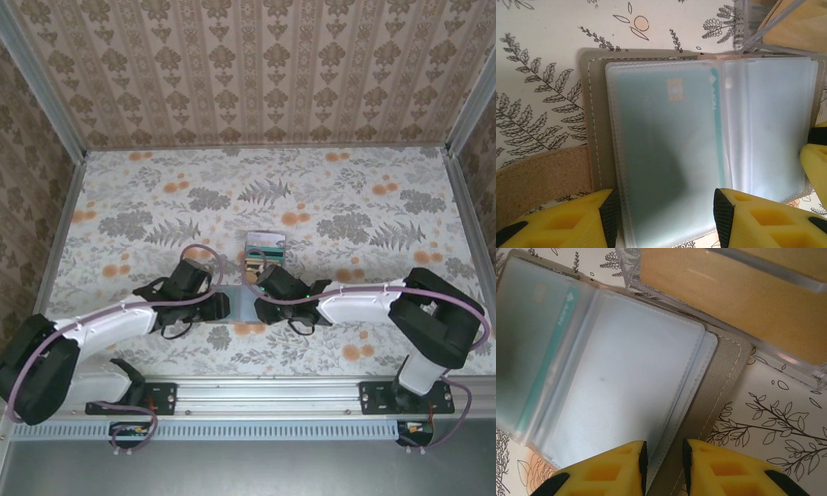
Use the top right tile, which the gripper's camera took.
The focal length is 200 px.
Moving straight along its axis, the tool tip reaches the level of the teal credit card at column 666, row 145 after 1.5 centimetres.
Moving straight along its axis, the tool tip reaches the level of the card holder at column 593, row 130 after 1.3 centimetres.
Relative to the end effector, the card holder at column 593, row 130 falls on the left.
